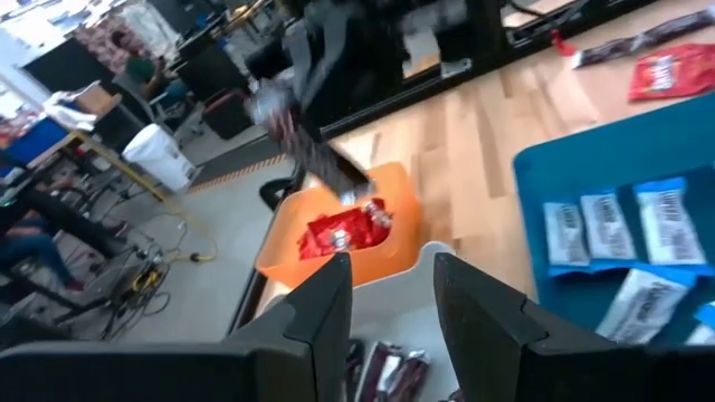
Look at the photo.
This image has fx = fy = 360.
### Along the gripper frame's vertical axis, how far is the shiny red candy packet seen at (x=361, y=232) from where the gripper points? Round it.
4 inches down.

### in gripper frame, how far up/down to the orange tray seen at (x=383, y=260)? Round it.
5 inches down.

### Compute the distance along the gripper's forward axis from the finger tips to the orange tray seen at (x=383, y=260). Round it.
9 inches forward.

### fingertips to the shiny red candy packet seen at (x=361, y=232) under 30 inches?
Yes.

